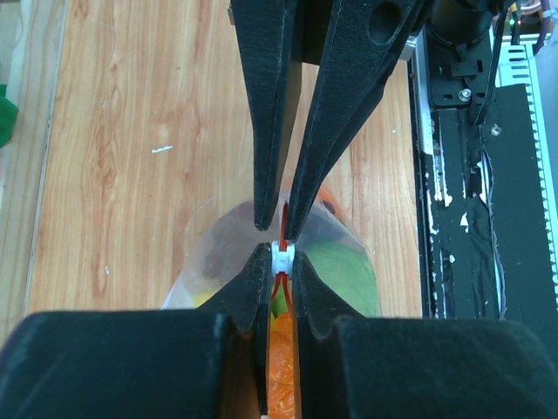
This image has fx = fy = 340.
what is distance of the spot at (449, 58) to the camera 38.4 cm.
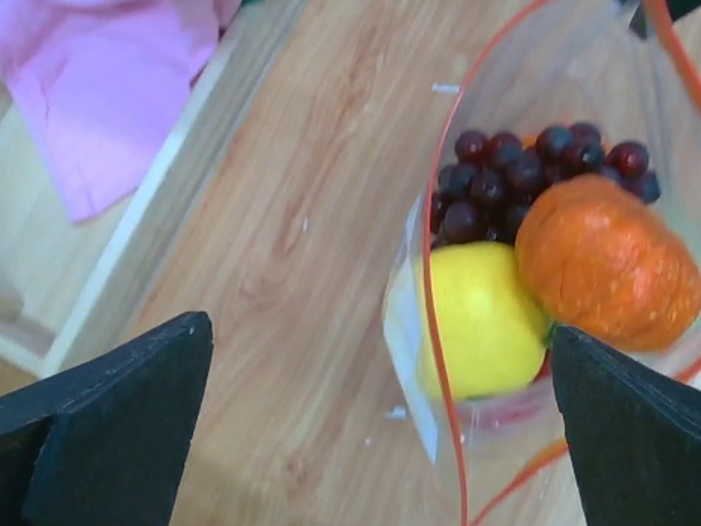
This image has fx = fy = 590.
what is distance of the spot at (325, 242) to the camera 45.2 cm.
